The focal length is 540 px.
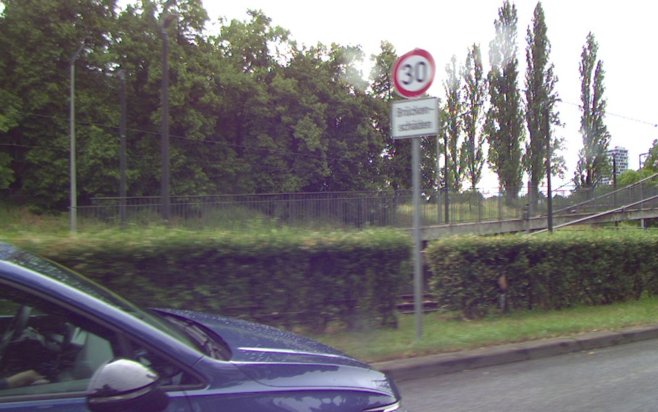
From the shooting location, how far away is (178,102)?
34.6 metres

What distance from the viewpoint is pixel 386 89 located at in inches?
266

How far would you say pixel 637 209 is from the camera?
25.7 m

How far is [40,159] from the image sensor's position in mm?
31413

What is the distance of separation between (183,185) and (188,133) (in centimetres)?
322

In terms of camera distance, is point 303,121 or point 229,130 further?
point 229,130

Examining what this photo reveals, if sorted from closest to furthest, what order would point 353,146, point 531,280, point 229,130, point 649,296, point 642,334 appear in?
point 642,334 → point 531,280 → point 649,296 → point 353,146 → point 229,130

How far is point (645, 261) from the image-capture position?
1194cm

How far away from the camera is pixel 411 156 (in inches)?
1873

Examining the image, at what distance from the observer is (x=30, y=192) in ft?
104

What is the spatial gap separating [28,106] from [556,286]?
31.3 meters

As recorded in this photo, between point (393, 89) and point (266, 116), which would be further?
point (266, 116)

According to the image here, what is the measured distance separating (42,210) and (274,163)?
629 inches

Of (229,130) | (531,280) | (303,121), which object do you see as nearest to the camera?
(531,280)

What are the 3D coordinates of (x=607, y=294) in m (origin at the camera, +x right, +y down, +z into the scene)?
(5.67, 1.73, 11.12)

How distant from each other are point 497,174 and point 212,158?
51834mm

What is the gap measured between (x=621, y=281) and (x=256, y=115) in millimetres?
33760

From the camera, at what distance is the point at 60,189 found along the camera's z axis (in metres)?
31.5

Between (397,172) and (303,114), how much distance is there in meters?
11.2

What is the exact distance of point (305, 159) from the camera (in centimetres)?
4070

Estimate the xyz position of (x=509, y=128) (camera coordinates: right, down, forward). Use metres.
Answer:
(26.28, -10.72, 79.80)

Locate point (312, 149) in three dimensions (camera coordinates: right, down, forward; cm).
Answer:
(-135, -436, 4407)

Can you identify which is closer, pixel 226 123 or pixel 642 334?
pixel 642 334
